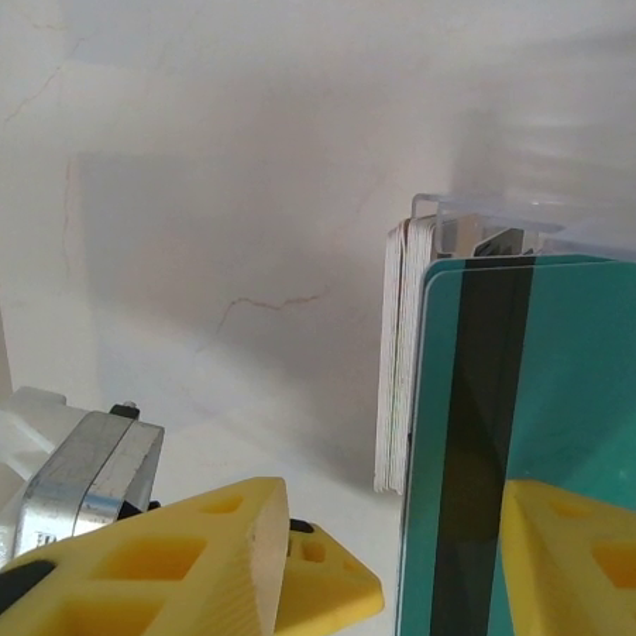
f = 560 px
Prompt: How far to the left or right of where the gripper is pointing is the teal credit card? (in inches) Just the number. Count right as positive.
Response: 1.1

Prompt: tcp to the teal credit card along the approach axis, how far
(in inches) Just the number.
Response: 0.6

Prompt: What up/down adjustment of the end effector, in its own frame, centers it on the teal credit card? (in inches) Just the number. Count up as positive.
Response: 0.8

